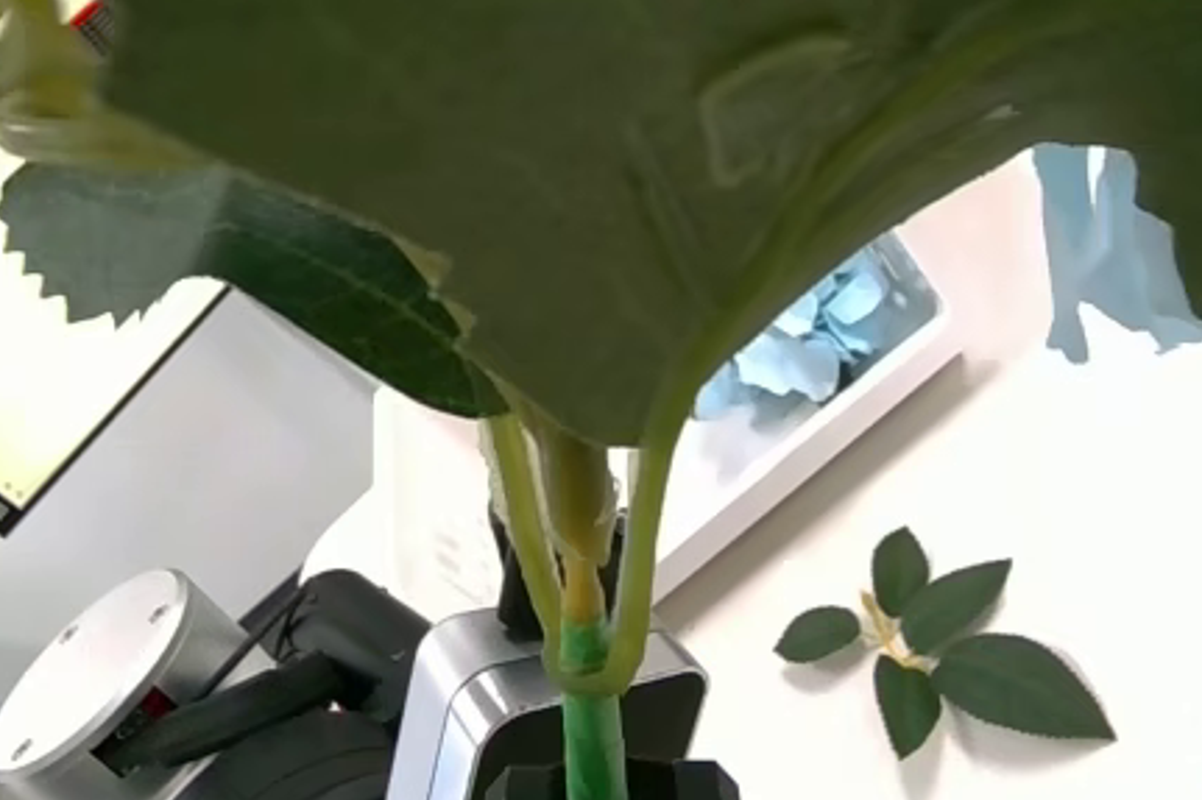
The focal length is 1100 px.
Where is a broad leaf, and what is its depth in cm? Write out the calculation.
Position in the image: (997, 678)
Opposite edges: (940, 658), (1102, 711)
Apparent size = sqrt((1102 - 940)**2 + (711 - 658)**2) = 170 px
Actual size ~ 6.8 cm
Depth = focal length * actual size / apparent size = 1100 * 6.8 / 170 = 44.0 cm
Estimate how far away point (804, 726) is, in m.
0.51
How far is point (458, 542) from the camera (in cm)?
72.3
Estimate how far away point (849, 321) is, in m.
0.65
